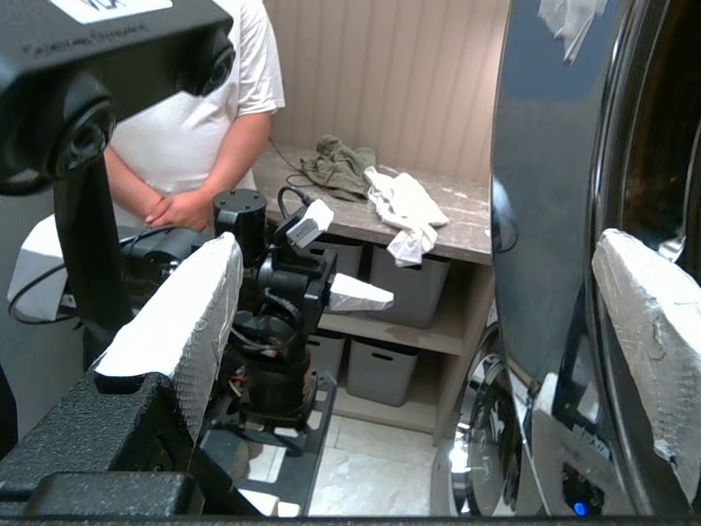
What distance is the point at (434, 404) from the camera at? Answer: 1.79 m
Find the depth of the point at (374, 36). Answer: 1.48 m
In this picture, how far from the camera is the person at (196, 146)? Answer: 1.08 m
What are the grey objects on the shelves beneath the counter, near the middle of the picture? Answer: They are storage bins.
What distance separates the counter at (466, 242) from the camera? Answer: 1.29 m
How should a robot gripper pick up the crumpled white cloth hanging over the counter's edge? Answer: Pinch a fold of the fabric firmly and lift it slowly so that it doesn't snag or slip.
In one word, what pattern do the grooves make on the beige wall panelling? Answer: Stripes
